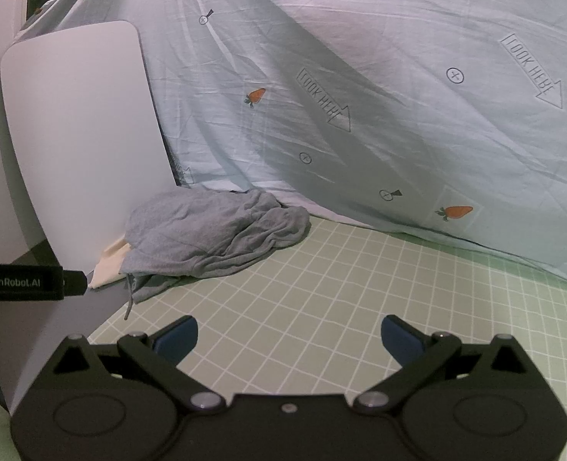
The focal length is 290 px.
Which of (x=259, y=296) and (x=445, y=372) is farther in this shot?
(x=259, y=296)

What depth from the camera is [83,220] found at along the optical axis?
53.5cm

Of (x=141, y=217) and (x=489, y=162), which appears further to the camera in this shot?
(x=141, y=217)

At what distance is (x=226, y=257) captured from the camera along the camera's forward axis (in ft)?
1.70

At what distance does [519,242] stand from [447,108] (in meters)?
0.27

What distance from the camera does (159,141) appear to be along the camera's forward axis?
68.4 centimetres

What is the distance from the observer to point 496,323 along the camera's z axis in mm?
339

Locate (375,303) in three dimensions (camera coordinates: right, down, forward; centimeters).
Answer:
(14.2, 11.2, 41.6)

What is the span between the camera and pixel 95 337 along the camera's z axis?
38.0 cm

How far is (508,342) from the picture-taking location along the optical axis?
6.6cm

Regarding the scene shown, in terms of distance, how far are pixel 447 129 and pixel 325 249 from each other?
0.32 m

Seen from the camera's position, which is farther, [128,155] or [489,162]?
[128,155]

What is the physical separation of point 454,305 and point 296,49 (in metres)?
0.53

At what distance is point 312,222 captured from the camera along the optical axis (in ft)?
2.09

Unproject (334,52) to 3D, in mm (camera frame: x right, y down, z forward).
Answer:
(85, -306, 416)

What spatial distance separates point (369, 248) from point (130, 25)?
81.6 cm

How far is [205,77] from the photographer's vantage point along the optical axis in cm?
61.8

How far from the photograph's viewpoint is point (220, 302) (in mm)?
444

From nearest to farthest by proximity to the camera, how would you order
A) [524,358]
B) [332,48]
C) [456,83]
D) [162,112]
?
[524,358] → [456,83] → [332,48] → [162,112]

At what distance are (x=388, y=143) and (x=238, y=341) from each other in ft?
1.30

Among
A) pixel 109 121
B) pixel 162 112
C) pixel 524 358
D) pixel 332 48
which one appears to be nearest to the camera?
pixel 524 358

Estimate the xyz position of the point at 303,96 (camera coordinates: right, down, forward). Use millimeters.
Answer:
(38, -260, 512)

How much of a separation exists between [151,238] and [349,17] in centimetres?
55.2
